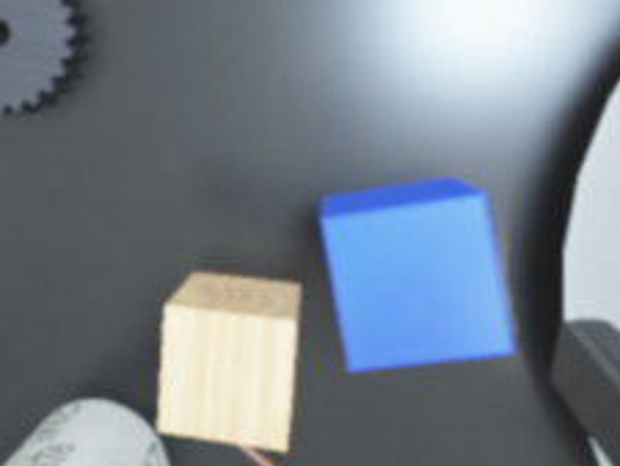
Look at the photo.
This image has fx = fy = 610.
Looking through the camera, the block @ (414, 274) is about 17.0 cm away.
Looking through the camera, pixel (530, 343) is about 21.7 cm away.
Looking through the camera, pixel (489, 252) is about 16.8 cm away.
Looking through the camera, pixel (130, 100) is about 20.5 cm away.
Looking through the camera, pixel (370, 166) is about 20.7 cm away.
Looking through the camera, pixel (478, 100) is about 20.2 cm away.
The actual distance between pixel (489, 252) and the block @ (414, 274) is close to 2.0 cm.
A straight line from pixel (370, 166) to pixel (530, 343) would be 7.6 cm long.
